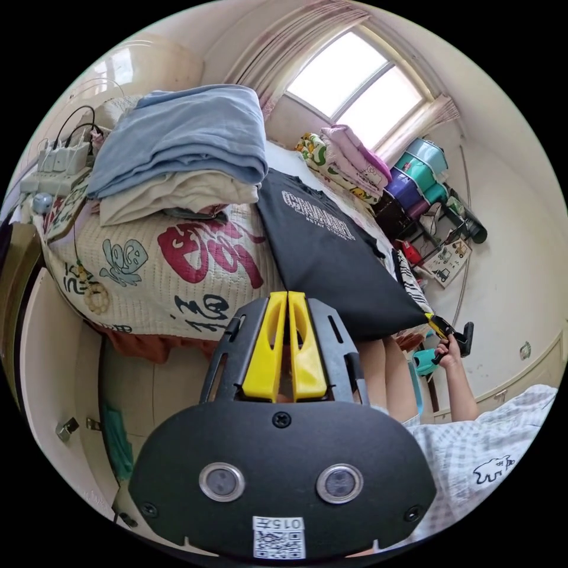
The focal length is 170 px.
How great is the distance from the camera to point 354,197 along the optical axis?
4.684 feet

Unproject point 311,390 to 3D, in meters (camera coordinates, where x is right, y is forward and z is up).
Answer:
(0.011, 0.061, -0.041)

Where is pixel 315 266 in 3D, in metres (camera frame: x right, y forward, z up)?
(0.067, 0.363, 0.052)

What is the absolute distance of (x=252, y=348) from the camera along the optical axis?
3.06 inches

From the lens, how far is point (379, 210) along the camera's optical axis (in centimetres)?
168.1

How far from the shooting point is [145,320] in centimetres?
25.1

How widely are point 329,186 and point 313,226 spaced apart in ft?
3.197

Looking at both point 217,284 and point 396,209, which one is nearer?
point 217,284

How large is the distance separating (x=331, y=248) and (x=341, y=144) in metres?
1.302

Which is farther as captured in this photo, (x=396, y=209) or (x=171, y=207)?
(x=396, y=209)

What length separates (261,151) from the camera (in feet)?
0.600

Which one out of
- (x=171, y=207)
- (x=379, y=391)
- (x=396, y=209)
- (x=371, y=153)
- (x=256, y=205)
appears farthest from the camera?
(x=396, y=209)

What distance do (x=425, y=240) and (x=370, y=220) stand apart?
1.326m

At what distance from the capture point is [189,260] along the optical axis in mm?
231

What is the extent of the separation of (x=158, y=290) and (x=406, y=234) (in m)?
2.734

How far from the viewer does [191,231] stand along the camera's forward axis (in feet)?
0.815

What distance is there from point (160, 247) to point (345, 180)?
161.9 centimetres

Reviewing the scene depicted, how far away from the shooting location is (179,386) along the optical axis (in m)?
0.458

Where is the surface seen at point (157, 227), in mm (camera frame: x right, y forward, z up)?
(-206, 208, 100)

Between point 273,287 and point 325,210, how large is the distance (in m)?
0.519

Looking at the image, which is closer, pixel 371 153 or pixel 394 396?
pixel 394 396

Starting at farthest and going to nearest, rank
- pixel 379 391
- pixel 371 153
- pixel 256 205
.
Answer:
pixel 371 153 > pixel 256 205 > pixel 379 391

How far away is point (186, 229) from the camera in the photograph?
24.3 cm
